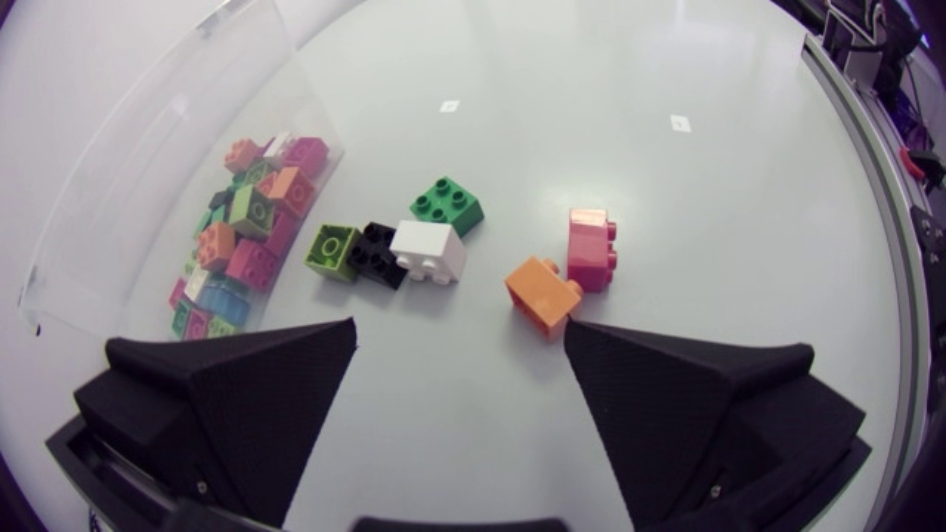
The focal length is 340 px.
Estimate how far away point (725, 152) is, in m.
0.180
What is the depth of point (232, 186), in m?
0.184
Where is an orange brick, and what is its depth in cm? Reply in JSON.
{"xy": [543, 291], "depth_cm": 14.3}
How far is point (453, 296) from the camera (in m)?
0.189
